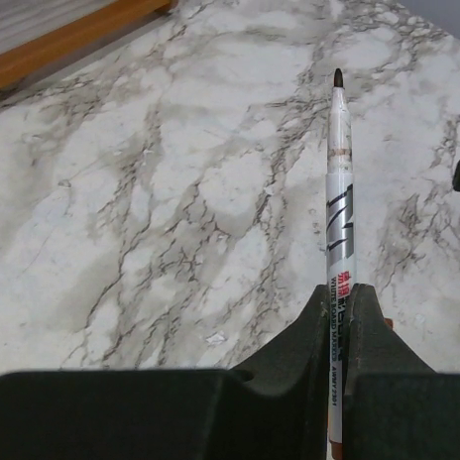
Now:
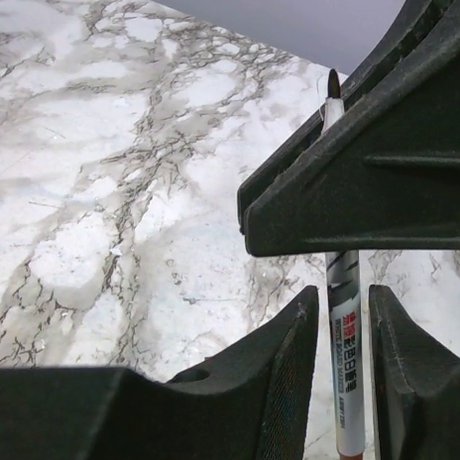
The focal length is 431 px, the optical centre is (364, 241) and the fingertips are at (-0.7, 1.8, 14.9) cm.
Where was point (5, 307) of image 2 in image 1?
[177, 219]
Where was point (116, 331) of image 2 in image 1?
[260, 263]
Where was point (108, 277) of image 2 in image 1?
[259, 212]
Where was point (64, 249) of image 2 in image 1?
[227, 178]
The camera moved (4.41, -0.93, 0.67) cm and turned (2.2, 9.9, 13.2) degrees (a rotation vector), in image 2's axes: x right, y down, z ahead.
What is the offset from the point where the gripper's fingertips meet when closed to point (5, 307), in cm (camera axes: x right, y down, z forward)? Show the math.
Match in image 1: (177, 219)
Lens distortion: small
Corrected for the turn = (177, 219) rotated by (-2.2, -9.9, -13.2) degrees = (83, 291)
Shift in x = 83 - 5 = 78 px
Pixels from centre = 83 - 364 = -281 px
Depth = (focal length · move right - pixels from centre · move ahead) / shift = (431 · 4.41 - (-281) · 0.67) / 78 = (1900.71 - (-188.27)) / 78 = 2088.98 / 78 = 26.8 cm
Right of the camera ≈ -22.7 cm
Down from the camera ≈ 4.2 cm
From the fingertips = (right, down, depth) - fingertips = (-22.7, 4.2, 26.8) - (-0.7, 1.8, 14.9) = (-22.0, 2.4, 11.9) cm
Is that point where the fingertips would close? no
